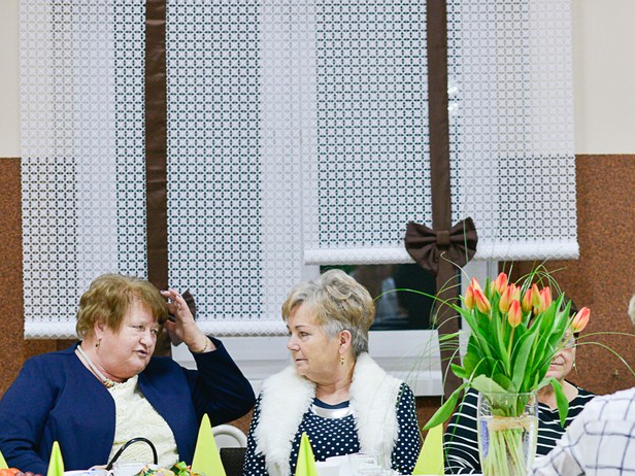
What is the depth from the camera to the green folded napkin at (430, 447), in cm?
548.1
